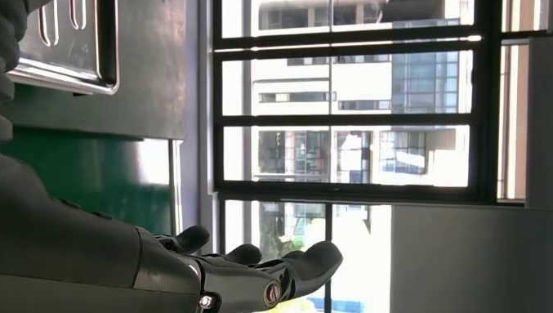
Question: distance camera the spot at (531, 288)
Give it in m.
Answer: I'd estimate 1.69 metres.

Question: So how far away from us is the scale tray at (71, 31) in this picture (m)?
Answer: Roughly 0.32 metres from the viewpoint.

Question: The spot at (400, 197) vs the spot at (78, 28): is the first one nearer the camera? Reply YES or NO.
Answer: NO.

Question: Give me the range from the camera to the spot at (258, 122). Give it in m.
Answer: I'd say 2.01 metres.

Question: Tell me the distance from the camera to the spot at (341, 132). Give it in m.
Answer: Looks like 1.95 metres.

